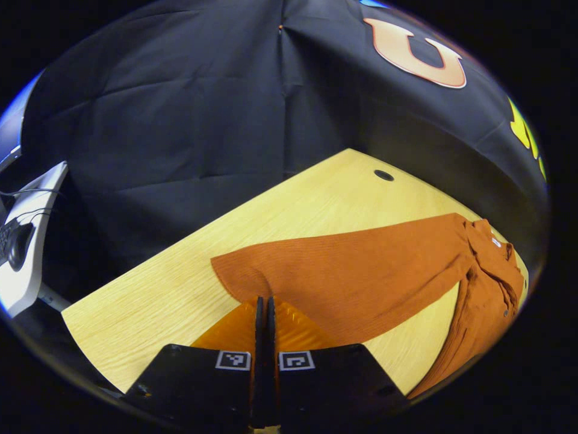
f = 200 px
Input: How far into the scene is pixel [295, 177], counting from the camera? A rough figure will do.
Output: It's 32 centimetres away.
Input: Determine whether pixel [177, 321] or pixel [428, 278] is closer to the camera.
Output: It looks like pixel [177, 321] is nearer.
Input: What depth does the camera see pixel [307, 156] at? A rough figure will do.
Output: Depth: 62 centimetres.
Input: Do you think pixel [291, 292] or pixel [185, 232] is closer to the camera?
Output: Pixel [291, 292], by the look of it.
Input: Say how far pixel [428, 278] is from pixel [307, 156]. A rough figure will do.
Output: Around 55 centimetres, point to point.
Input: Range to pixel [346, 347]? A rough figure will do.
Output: It's roughly 6 centimetres from the lens.
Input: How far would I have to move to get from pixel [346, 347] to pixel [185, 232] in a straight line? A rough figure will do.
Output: Approximately 62 centimetres.
